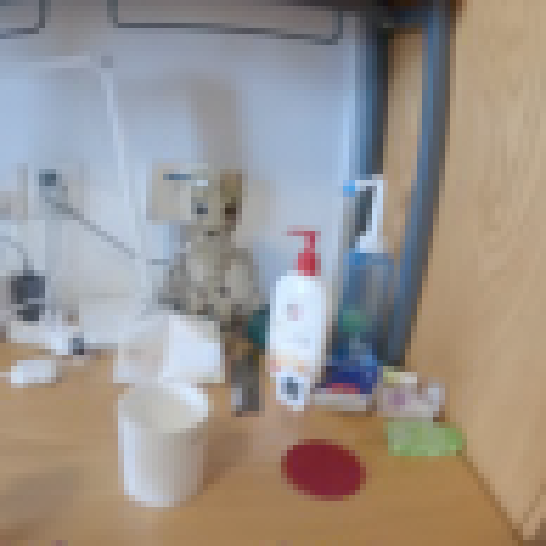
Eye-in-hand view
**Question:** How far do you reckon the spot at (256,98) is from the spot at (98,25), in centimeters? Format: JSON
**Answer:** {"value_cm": 25}

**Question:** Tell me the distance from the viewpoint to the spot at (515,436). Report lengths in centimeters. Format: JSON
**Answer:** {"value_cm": 43}

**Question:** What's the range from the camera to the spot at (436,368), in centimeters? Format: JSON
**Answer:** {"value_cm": 59}

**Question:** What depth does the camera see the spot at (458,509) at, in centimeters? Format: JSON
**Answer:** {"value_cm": 43}

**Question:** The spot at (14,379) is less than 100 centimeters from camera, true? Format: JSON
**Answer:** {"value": true}

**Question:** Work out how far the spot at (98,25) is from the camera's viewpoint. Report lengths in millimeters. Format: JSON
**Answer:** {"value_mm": 617}

